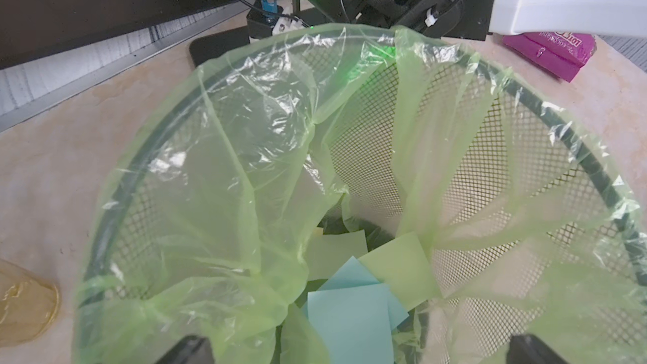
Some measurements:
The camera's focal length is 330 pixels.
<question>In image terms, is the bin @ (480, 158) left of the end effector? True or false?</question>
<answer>false</answer>
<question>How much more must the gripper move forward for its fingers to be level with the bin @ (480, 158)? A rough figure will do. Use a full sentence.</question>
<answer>The approach depth from the fingertips to the bin @ (480, 158) is about 0.12m.</answer>
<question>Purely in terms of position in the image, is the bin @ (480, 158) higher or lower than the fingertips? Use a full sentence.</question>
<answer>In the image, the bin @ (480, 158) appears higher than the fingertips.</answer>
